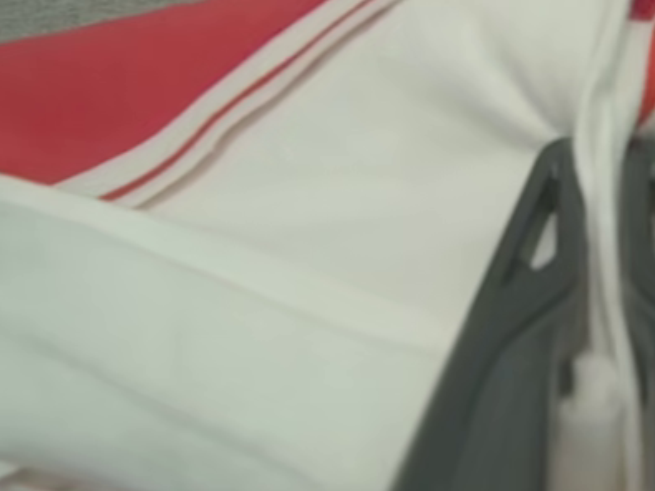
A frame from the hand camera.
* **depth at the point at (x=151, y=345) (meters):** 0.138
* **line length the point at (x=80, y=43) to the point at (x=277, y=102) (meters):** 0.070
* **depth gap the point at (x=193, y=0) vs the point at (x=45, y=382) (meters):** 0.089
* **the point at (x=324, y=128) z-depth (meters):** 0.156
